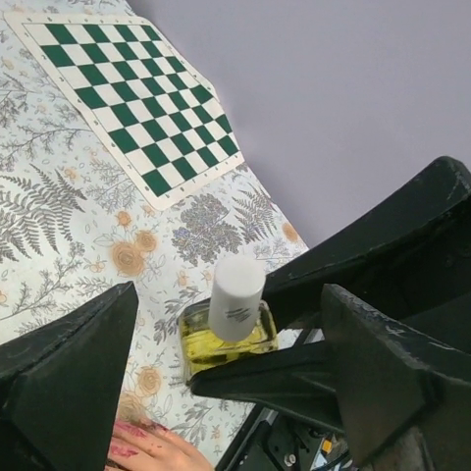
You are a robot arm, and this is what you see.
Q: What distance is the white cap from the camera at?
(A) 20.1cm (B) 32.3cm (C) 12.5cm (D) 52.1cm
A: (C) 12.5cm
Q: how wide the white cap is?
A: 1.5cm.
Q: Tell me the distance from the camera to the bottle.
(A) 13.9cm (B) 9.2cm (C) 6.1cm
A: (A) 13.9cm
